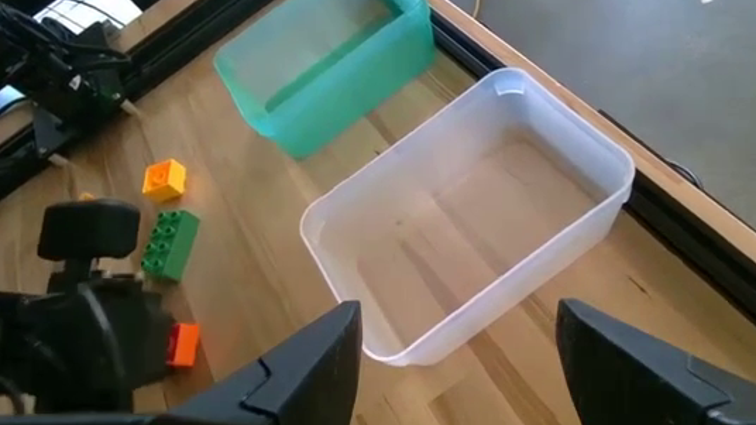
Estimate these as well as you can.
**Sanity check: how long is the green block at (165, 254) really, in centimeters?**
6.2 cm

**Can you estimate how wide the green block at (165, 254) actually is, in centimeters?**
3.9 cm

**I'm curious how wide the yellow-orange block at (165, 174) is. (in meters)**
0.041 m

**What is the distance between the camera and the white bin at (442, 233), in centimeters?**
34.8 cm

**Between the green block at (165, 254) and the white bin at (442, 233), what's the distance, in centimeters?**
25.0 cm

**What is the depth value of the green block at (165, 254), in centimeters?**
40.5 cm

